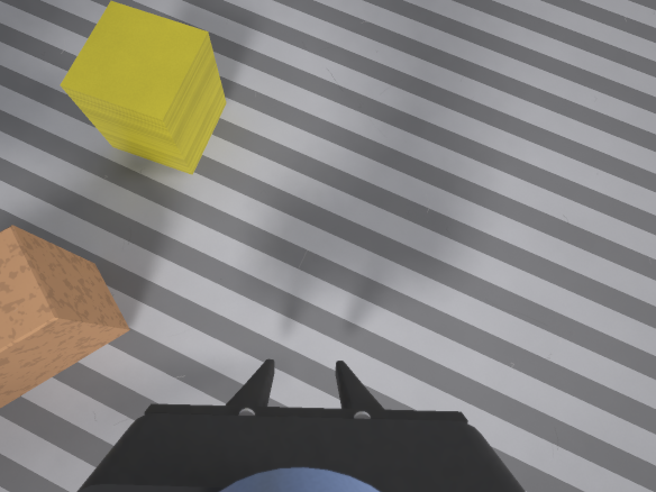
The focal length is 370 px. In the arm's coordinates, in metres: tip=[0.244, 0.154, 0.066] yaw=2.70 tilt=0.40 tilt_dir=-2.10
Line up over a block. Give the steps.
Block: pixel (148, 85)
Where the gripper would land: (303, 366)
Gap right in the image ~ -0.072 m
Gap up in the image ~ 0.121 m
Image right, in the arm's axes = (cos(yaw), sin(yaw)) = (cos(2.70), sin(2.70)) = (-0.904, 0.427)
Image up, in the arm's axes = (-sin(yaw), cos(yaw)) = (-0.427, -0.904)
Move = gap right * image right + gap up * image up = -0.072 * (-0.904, 0.427) + 0.121 * (-0.427, -0.904) = (0.013, -0.140) m
Target = tip + move = (0.244, 0.154) + (0.013, -0.140) = (0.257, 0.014) m
Distance to move = sqrt(0.013**2 + (-0.140)**2) = 0.141 m
Lined up to begin with (within 0.02 m)? 0.141 >= 0.02, so no
